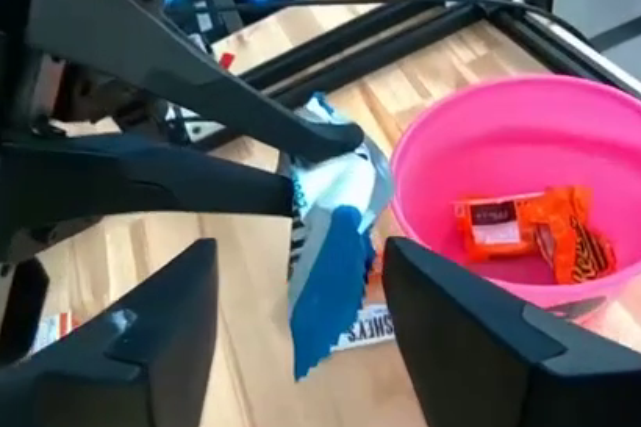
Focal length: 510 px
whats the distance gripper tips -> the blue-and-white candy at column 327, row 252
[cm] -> 1.8 centimetres.
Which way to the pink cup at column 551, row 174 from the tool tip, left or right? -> Right.
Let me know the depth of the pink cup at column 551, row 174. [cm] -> 34.0 centimetres.
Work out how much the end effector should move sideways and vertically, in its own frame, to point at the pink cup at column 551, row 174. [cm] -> 17.9 centimetres right; 6.1 centimetres down.
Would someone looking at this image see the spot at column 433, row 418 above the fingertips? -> No.
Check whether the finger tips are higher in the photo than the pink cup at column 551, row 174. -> No.
